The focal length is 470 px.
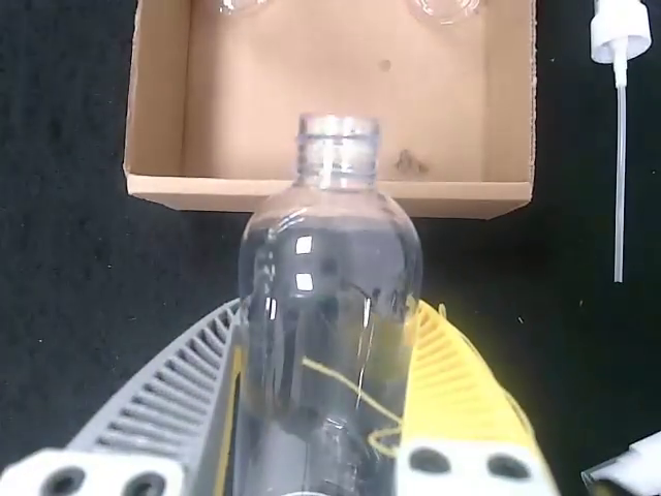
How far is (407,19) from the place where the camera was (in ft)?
0.786

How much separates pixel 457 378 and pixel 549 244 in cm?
14.7

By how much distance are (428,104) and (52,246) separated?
0.205 meters

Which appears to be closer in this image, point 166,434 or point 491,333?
point 166,434

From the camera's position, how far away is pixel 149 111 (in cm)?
20.1

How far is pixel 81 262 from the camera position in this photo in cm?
24.2

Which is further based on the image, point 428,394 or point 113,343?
point 113,343

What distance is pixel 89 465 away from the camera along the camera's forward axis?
72 millimetres

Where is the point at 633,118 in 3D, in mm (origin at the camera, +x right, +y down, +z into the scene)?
(148, -58, 222)

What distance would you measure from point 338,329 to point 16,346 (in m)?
0.216

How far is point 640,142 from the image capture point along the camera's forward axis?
0.723 ft

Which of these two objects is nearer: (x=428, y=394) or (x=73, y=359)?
(x=428, y=394)

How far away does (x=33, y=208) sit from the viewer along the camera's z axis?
24.9 cm

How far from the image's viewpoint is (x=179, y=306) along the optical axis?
0.235m

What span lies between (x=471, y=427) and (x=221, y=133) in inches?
7.75

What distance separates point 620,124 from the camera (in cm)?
22.1

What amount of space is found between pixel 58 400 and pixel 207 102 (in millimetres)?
168

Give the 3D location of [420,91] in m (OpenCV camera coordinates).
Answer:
(0.051, -0.075, 0.235)

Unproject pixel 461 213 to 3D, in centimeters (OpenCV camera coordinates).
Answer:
(6.3, -1.3, 21.0)

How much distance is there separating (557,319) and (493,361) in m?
0.034

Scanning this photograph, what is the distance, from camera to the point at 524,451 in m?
0.078
